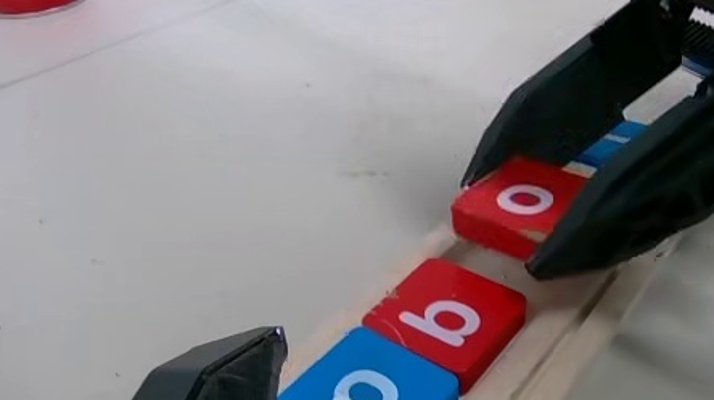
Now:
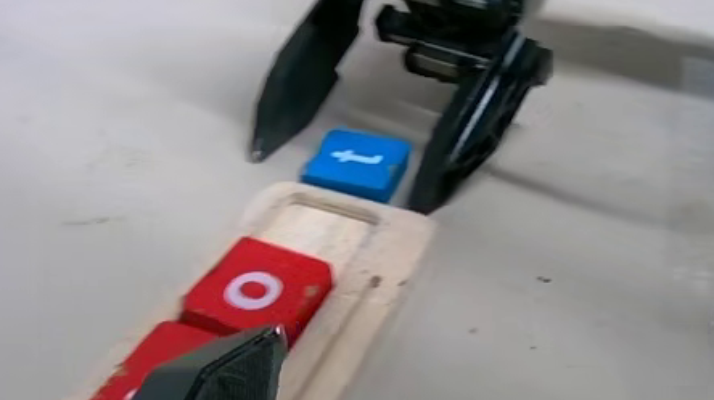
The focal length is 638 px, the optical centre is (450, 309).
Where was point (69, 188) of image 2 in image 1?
[341, 145]
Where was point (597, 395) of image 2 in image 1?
out of view
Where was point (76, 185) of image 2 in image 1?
[347, 143]
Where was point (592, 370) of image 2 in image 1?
out of view
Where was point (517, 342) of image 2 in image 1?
out of view
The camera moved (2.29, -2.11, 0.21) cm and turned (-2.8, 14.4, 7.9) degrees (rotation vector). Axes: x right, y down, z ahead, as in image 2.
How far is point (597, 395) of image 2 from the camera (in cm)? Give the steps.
Same point in image 1: out of view, so can't triangulate
Depth ≈ 16.9 cm
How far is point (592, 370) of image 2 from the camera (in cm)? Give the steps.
Same point in image 1: out of view, so can't triangulate
Depth ≈ 17.5 cm
